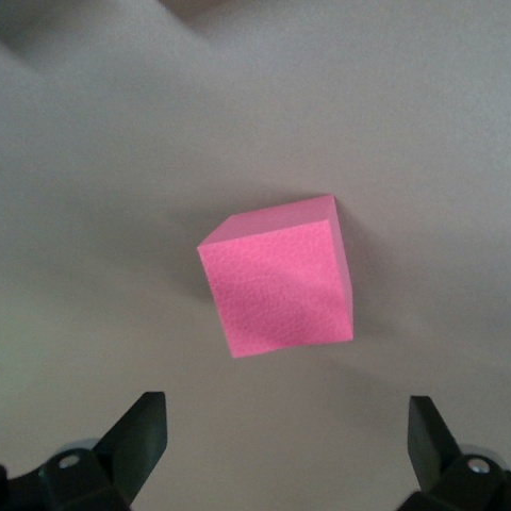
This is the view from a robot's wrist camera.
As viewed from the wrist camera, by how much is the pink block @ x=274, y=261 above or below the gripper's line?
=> 2.4 inches up
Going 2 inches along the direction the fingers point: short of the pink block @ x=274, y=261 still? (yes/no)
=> No
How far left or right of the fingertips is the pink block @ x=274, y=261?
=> 0.3 inches left
